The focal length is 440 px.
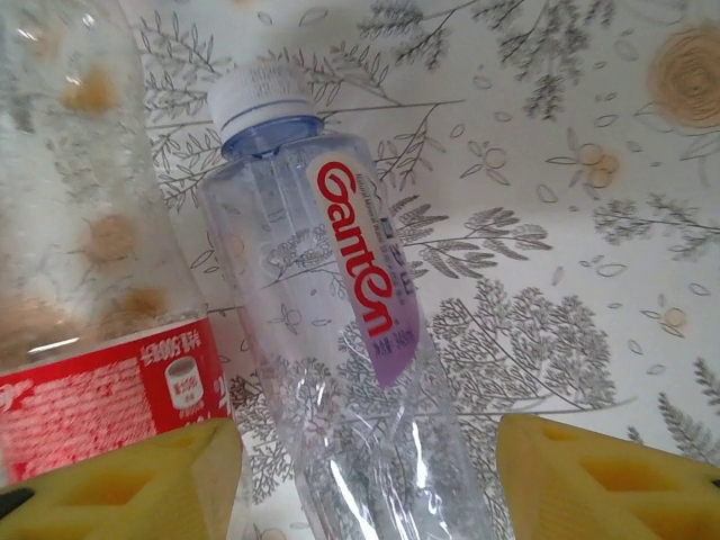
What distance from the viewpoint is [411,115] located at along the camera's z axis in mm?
167

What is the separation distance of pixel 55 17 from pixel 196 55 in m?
0.06

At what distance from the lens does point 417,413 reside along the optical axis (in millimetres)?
170

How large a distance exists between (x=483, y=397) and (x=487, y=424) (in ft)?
0.04

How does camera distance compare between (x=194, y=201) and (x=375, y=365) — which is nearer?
(x=375, y=365)

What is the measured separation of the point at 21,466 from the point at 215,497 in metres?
0.07

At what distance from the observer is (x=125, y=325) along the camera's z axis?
0.550 ft

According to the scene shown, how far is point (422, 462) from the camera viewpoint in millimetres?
170

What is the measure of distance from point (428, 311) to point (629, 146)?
10.1 centimetres

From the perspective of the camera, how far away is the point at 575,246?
0.17m

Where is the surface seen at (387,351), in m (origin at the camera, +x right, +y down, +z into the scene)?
(0.006, 0.022, 0.117)

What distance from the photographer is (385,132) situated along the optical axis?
0.17m

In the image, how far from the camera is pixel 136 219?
0.548 ft

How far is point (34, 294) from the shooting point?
16.7 centimetres

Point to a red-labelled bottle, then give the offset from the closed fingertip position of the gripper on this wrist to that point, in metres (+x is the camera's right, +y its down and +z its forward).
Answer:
(101, 383), offset (-0.067, -0.007, 0.016)

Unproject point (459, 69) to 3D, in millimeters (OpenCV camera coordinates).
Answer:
(37, -77, 167)

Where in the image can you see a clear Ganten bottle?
(338, 338)

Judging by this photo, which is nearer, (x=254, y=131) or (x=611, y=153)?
(x=254, y=131)
